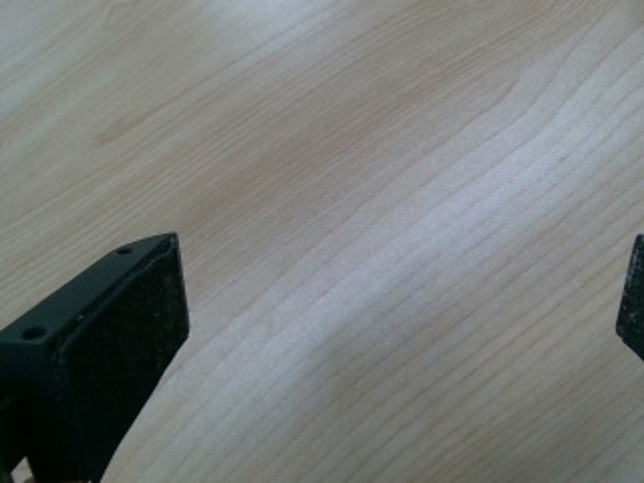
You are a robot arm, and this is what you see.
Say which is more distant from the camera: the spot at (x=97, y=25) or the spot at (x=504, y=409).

The spot at (x=97, y=25).

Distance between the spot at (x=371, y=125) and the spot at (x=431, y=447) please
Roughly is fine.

About 0.12 m.

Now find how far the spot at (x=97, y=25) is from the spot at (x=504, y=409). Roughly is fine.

About 0.26 m.

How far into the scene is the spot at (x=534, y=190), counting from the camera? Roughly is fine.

About 0.15 m.

